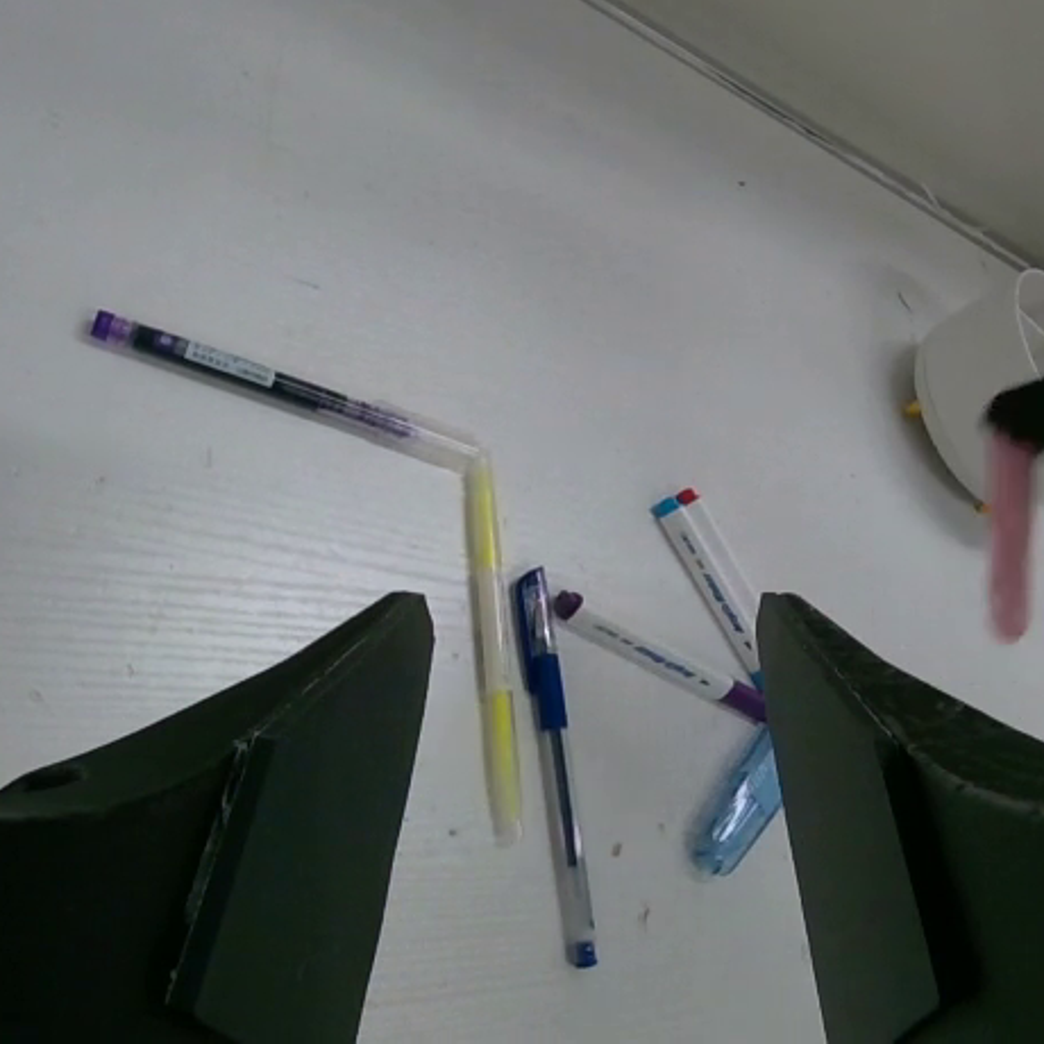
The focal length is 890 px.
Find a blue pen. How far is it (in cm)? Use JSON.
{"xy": [532, 591], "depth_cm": 35.5}
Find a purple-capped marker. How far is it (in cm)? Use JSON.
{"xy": [657, 659], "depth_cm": 38.4}
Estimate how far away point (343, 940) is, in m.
0.103
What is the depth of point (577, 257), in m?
0.454
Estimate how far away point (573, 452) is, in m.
0.405
